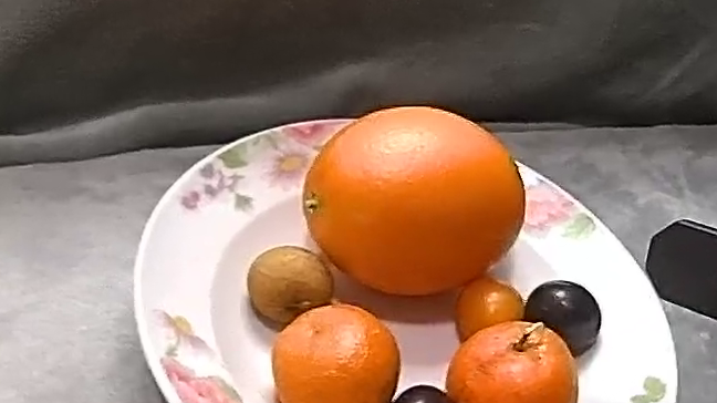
Operator: To push the flowered white plate at (236, 203) off the farther of the photo's left and right edges, which side of it do I poke, left or right?
A) right
B) left
Robot: B
Operator: Which border of the image, right or left, is farther from the flowered white plate at (236, 203)?
A) right
B) left
Robot: A
